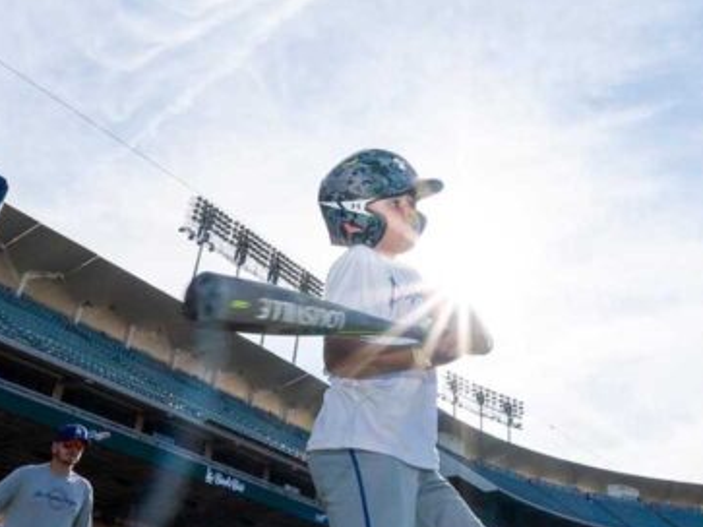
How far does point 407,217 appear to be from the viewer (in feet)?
9.21

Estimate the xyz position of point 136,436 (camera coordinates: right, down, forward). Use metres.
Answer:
(-4.50, 3.76, 17.05)

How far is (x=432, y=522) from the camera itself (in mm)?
2340

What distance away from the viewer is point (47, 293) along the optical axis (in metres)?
23.9

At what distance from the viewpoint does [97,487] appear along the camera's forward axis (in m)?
18.6

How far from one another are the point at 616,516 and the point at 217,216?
2288 cm

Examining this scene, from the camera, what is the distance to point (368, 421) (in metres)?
2.29

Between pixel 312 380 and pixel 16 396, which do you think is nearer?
pixel 16 396

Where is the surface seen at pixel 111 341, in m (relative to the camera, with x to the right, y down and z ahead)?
(-6.96, 2.39, 23.78)

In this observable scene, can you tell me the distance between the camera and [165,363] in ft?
83.6

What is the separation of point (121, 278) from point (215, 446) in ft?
21.2

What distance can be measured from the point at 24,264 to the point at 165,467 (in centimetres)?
926

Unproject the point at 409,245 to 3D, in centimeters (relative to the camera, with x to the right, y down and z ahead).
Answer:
(23, -6, 285)

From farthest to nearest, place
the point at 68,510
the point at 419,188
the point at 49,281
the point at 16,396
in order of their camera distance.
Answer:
the point at 49,281, the point at 16,396, the point at 68,510, the point at 419,188

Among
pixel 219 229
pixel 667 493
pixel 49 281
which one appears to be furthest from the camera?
pixel 667 493

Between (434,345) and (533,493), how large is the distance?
108 feet

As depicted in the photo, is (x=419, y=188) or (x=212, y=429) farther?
(x=212, y=429)

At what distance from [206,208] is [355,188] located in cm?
2602

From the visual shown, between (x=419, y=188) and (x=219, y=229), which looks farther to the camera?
(x=219, y=229)

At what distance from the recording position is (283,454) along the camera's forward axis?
68.0 ft

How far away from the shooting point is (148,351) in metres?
25.5

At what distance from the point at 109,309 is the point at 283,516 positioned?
8971 millimetres

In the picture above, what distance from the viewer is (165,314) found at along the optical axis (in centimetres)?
2544
